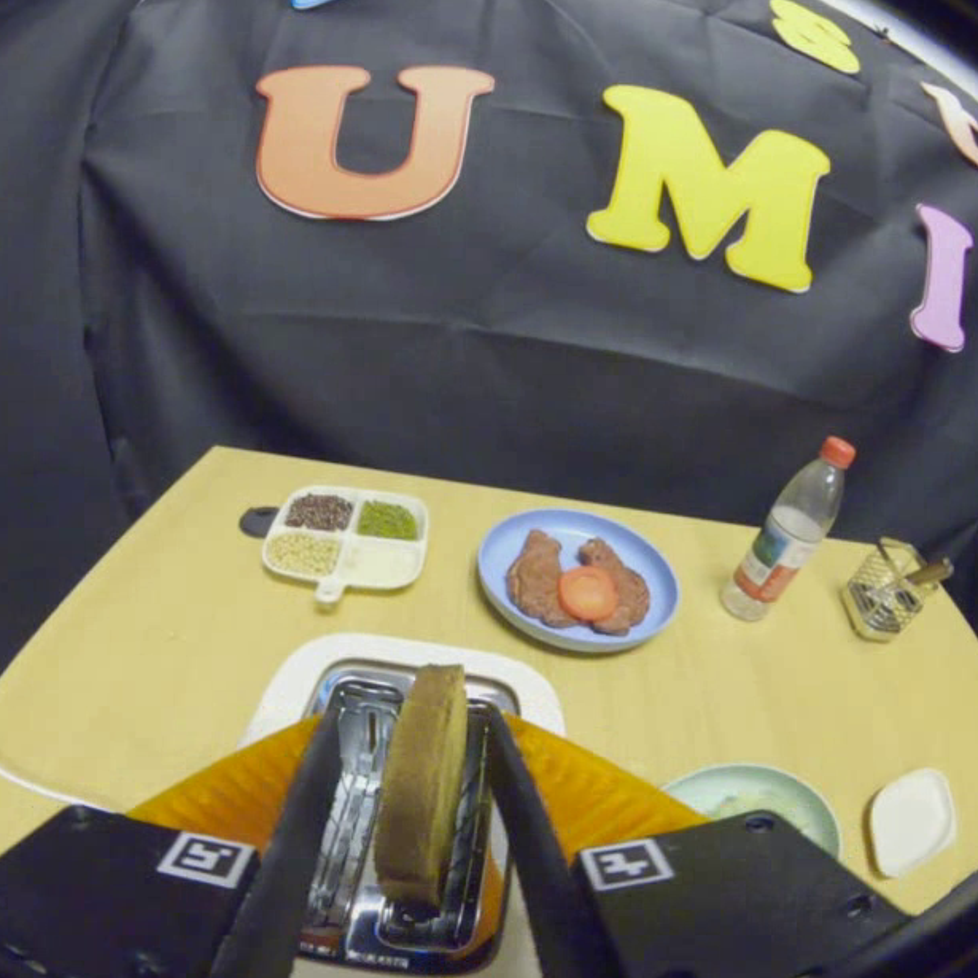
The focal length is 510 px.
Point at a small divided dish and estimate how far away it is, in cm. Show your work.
Position in the image: (320, 547)
Edge pixels: (266, 537), (425, 557)
Size in the image = √((425 - 266)² + (557 - 537)²) = 160 px
Physical size ≈ 15.8 cm
Distance from the camera = focal length · physical size / size in the image = 510 · 15.8 / 160 = 50.4 cm
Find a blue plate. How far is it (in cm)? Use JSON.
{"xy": [574, 527], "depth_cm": 56.0}
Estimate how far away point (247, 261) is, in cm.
58.6
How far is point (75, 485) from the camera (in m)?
0.637
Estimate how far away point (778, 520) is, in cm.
41.4
